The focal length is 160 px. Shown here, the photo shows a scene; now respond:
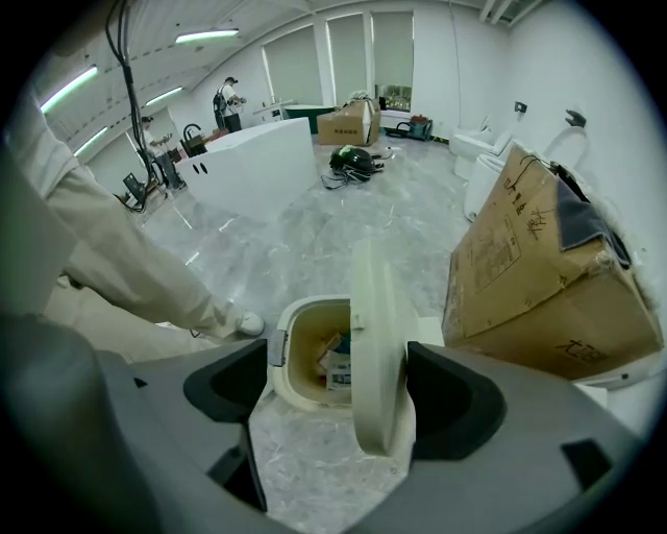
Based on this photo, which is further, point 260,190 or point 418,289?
point 260,190

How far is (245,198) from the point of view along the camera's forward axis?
972 millimetres

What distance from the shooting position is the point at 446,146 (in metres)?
2.045

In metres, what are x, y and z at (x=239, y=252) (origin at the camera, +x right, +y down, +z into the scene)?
(-0.629, -0.088, 0.944)

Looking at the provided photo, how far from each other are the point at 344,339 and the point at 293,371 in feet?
0.819

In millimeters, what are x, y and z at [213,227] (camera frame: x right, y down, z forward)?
(-1058, -334, 1154)

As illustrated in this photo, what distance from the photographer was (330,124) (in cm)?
180.8

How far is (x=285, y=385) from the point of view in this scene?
224 millimetres

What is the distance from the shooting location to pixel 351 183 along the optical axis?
1.298 metres

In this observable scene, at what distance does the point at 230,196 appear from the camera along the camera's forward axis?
1.040 metres

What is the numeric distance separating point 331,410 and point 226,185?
135.8 centimetres

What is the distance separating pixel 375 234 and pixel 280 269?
0.589 meters

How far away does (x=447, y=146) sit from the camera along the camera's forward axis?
6.733 feet

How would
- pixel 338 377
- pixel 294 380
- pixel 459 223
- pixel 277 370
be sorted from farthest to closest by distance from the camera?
1. pixel 459 223
2. pixel 338 377
3. pixel 294 380
4. pixel 277 370

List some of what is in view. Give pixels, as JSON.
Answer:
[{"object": "cardboard box", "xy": [543, 271]}, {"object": "open bin", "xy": [297, 360]}]

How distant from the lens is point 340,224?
0.998 meters

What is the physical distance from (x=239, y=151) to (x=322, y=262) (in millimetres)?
776

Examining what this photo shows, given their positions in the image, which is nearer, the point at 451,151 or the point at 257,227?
the point at 257,227
